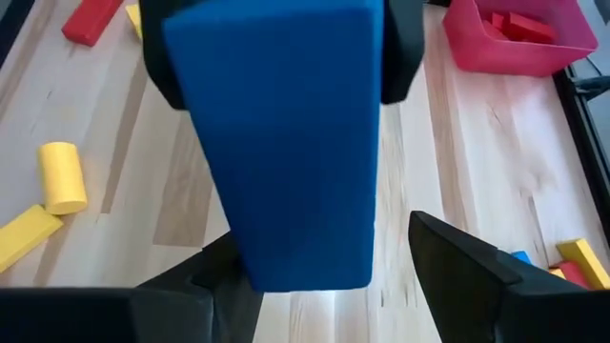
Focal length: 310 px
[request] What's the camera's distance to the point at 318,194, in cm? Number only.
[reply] 6.0
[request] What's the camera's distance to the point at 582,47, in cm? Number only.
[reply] 44.7
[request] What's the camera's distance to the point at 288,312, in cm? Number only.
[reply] 28.9
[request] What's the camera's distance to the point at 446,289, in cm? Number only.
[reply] 8.1
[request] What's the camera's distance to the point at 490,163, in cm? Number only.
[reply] 40.6
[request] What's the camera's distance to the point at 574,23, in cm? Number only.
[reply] 45.8
